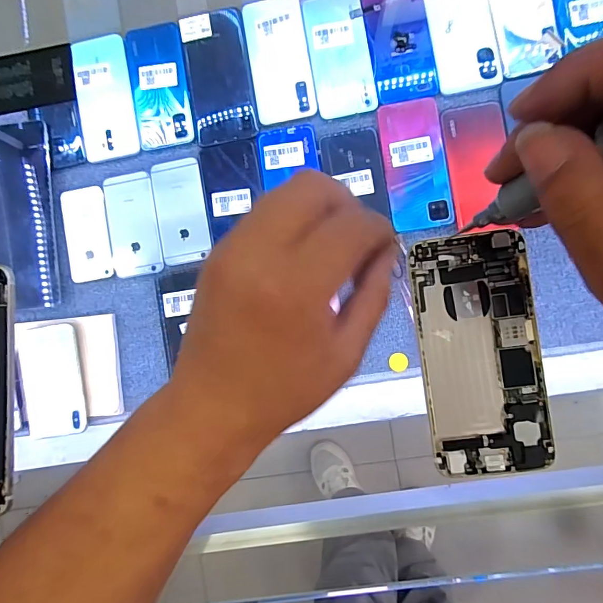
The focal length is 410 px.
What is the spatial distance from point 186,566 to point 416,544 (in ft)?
1.92

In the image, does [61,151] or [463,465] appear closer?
[463,465]

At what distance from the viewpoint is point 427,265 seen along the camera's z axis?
24.1 cm

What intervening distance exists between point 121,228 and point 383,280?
448 millimetres

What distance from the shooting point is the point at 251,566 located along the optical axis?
3.367 ft

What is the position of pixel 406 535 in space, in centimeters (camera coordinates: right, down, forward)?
(27.2, 60.3, 105.4)

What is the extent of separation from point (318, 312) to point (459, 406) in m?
0.12

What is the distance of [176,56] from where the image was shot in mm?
540

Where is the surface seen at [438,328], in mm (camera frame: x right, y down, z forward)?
(80, 16, 241)

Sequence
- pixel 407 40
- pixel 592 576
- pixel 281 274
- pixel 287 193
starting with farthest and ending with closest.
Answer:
pixel 592 576, pixel 407 40, pixel 287 193, pixel 281 274

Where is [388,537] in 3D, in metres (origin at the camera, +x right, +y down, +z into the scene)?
(0.194, 0.525, 0.910)

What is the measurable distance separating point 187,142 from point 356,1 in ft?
0.90

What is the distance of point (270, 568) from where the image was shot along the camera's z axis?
102.3cm

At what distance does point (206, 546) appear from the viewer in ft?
0.83

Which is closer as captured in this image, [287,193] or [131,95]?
[287,193]

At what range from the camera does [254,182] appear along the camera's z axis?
0.53 meters

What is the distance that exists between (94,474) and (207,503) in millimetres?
58

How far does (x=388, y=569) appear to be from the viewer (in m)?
0.88

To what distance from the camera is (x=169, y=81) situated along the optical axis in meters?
0.54

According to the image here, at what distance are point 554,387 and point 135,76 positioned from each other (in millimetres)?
677

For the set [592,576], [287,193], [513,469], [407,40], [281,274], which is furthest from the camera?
[592,576]

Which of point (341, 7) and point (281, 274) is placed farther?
point (341, 7)

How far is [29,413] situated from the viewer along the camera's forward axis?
53.3cm
